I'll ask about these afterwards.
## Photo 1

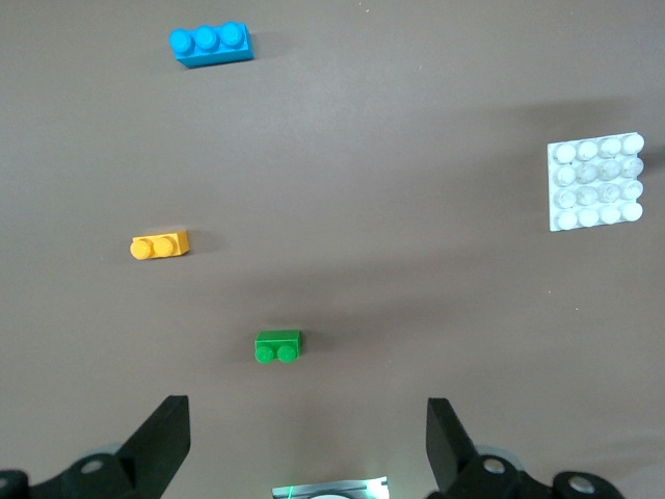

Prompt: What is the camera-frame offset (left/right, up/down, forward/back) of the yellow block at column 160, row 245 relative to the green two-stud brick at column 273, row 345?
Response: left 0.146 meters; up 0.144 meters; back 0.040 meters

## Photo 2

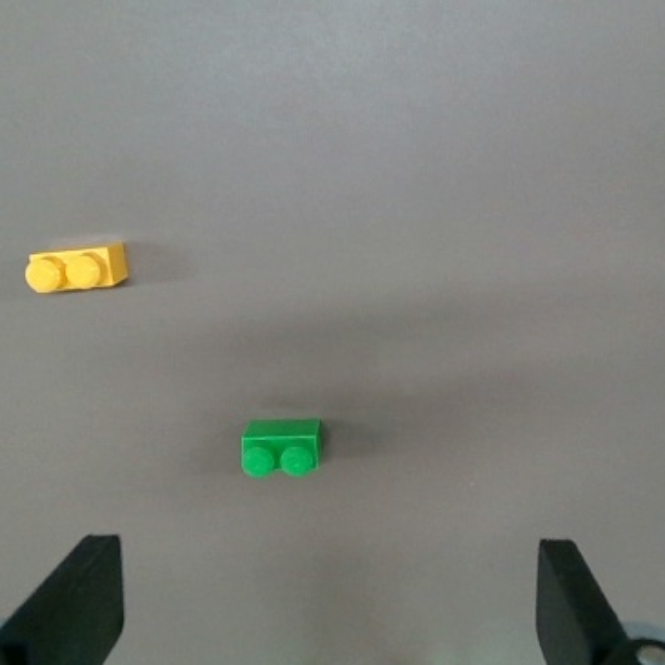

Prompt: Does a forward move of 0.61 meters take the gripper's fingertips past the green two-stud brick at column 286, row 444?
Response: yes

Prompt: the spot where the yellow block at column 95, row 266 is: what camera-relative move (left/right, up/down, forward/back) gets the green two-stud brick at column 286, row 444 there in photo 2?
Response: left 0.141 meters; up 0.144 meters; back 0.038 meters

